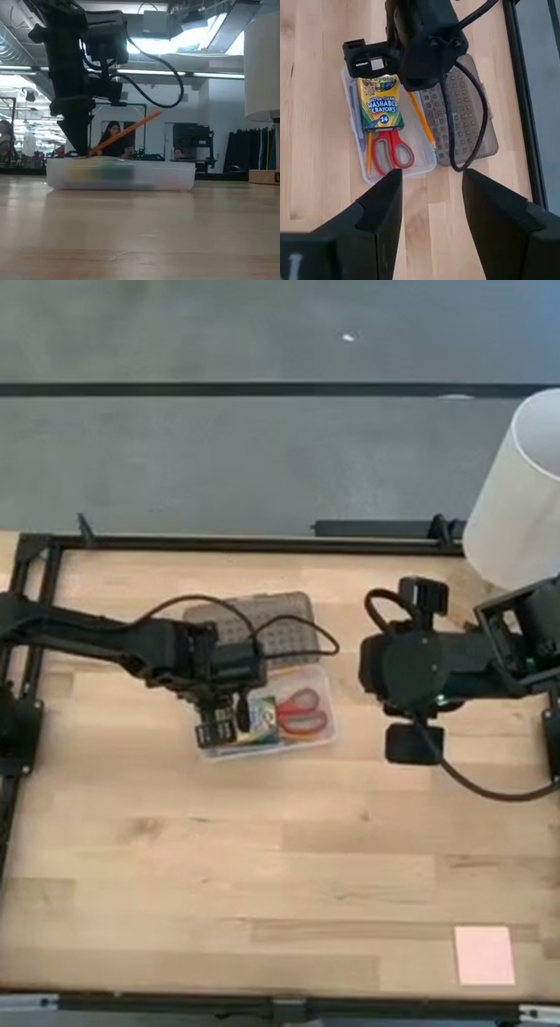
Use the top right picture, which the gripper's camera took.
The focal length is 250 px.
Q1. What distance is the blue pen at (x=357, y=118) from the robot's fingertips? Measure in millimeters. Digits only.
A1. 358

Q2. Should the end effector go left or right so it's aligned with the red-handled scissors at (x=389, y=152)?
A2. left

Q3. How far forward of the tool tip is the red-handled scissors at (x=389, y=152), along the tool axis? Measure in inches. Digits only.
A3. 13.2

